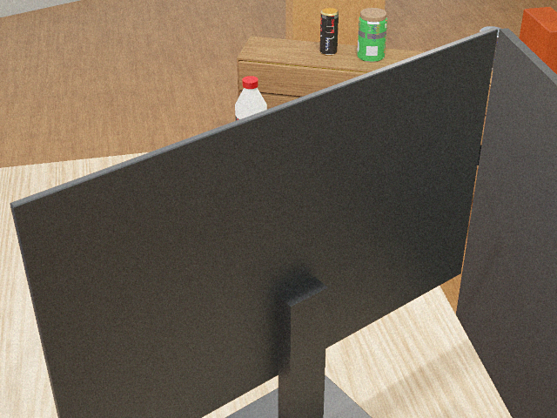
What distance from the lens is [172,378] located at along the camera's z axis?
36.97 inches

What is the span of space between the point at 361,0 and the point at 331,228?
92.41 inches

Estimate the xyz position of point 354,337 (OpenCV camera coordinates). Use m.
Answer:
(0.118, 0.199, 1.325)

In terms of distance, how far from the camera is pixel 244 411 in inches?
46.90

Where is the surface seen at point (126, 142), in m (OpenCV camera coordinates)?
(-0.565, -0.248, 3.189)

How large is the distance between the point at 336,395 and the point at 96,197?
0.584m

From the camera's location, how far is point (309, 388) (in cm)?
106.7

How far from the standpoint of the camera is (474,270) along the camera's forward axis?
2081 mm

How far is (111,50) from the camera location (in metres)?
3.854

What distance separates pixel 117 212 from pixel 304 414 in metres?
0.437

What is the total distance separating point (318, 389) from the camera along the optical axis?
1080mm

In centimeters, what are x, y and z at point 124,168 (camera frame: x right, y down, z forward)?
(-13.7, -3.6, 76.5)

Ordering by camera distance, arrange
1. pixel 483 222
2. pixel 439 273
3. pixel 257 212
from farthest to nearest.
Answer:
pixel 483 222 → pixel 439 273 → pixel 257 212

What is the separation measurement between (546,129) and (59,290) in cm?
113.5

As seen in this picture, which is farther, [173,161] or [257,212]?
[257,212]

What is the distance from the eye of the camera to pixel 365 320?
1.123m

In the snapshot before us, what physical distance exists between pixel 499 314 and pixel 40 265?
1414 mm

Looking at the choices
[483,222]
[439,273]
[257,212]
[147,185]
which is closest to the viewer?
[147,185]

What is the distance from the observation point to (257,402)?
1204 millimetres

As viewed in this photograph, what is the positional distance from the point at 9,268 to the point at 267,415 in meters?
0.559

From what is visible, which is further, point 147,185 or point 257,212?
point 257,212

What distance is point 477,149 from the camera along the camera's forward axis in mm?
1096
